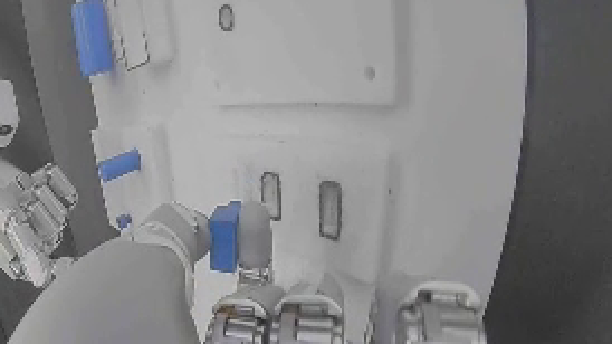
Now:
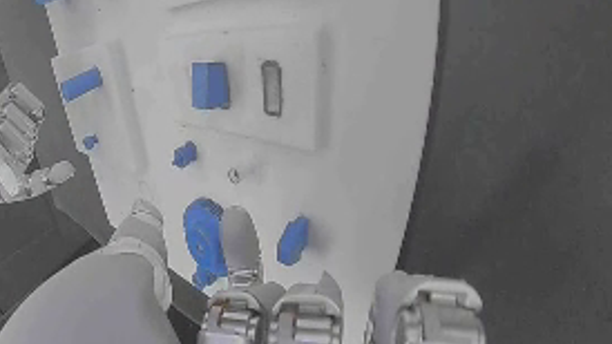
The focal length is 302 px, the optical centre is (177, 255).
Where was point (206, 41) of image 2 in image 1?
[259, 147]
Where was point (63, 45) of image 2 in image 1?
[105, 122]
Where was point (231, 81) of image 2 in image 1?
[283, 194]
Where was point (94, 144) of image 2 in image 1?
[128, 225]
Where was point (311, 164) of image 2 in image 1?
[363, 293]
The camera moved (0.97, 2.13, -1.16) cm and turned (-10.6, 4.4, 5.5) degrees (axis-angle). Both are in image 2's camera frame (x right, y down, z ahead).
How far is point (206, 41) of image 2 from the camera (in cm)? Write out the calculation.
In image 1: (259, 147)
Lens distortion: too large to triangulate
Depth by eye ≈ 15.8 cm
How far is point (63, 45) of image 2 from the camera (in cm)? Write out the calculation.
In image 1: (105, 122)
Lens distortion: too large to triangulate
Depth by eye ≈ 30.0 cm
